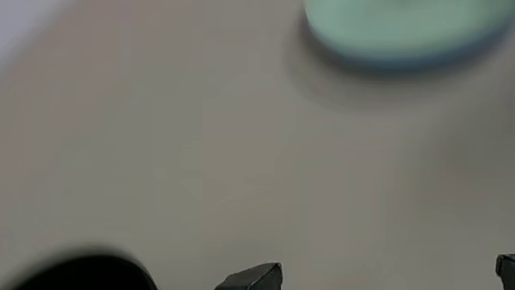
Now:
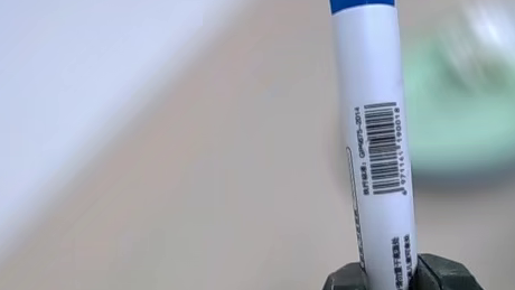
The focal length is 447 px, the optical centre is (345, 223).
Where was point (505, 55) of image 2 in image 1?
out of view
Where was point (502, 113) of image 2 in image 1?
[451, 10]
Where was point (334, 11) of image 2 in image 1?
moved
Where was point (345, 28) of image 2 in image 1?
moved
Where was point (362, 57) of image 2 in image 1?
moved
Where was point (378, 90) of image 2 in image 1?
moved
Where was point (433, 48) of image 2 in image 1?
out of view
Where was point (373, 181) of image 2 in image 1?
moved
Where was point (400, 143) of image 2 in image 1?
moved
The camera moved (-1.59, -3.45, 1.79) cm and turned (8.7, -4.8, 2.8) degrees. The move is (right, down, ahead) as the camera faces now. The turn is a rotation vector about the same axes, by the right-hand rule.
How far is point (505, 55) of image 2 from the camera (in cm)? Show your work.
Same point in image 1: out of view, so can't triangulate
Estimated depth ~ 39.2 cm
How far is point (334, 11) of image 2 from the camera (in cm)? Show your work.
Same point in image 1: it moved, so can't triangulate
Estimated depth ~ 8.7 cm
